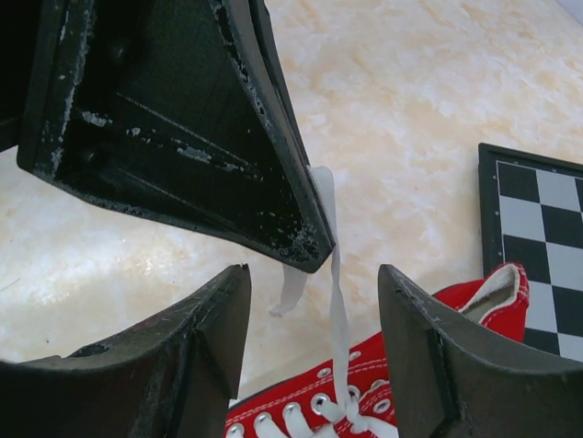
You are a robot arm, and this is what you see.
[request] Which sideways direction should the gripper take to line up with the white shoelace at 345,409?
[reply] Right.
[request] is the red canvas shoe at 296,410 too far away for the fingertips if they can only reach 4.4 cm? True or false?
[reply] True.
